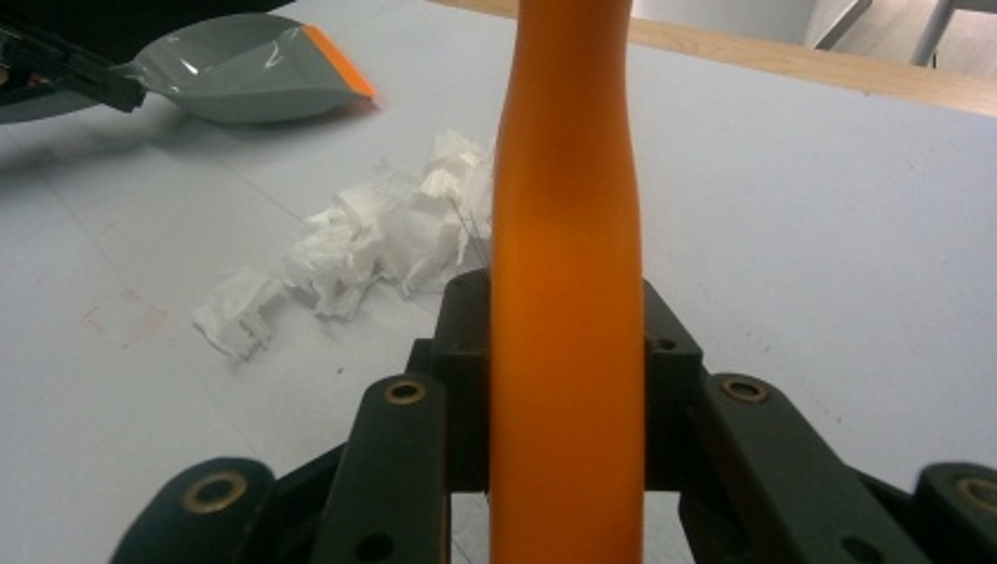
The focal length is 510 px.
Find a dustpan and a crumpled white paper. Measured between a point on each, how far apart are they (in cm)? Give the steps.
Dustpan: at (252, 69), depth ≈ 41.5 cm
Crumpled white paper: at (363, 240), depth ≈ 24.1 cm
Offset in the image plane ≈ 20.6 cm
Depth offset = 41.5 - 24.1 = 17.4 cm
Distance = sqrt(offset in the image plane^2 + depth offset^2) = sqrt(20.6^2 + 17.4^2) = 27.0 cm
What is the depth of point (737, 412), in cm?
6.7
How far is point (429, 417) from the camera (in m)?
0.067
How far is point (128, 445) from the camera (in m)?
0.210
